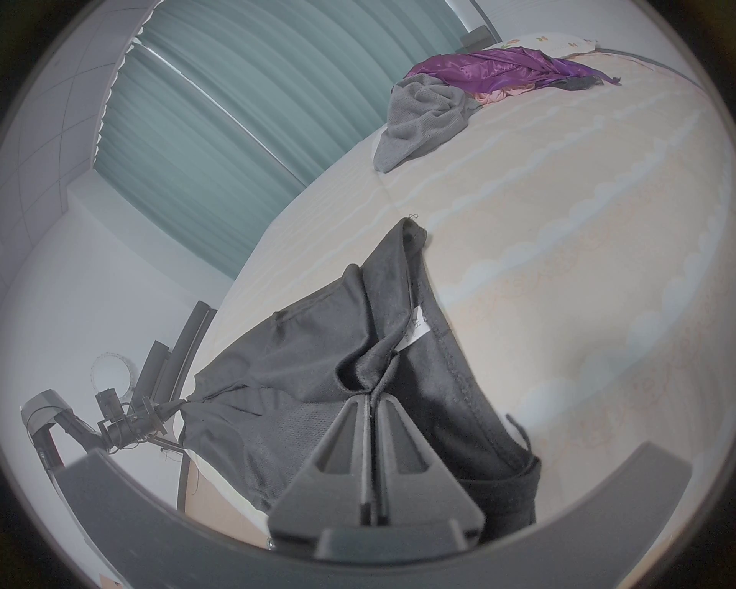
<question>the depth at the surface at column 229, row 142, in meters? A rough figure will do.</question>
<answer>Roughly 1.13 m from the viewpoint.</answer>
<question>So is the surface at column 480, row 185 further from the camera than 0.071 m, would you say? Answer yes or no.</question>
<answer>Yes.</answer>
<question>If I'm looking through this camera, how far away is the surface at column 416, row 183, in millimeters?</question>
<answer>225 mm from the camera.</answer>
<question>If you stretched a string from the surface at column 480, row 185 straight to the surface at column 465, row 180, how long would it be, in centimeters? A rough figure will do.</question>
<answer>It's about 2 cm.</answer>
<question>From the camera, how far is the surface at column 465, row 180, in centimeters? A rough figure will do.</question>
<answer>It's about 17 cm away.</answer>
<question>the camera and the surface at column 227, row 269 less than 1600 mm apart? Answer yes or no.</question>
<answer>No.</answer>
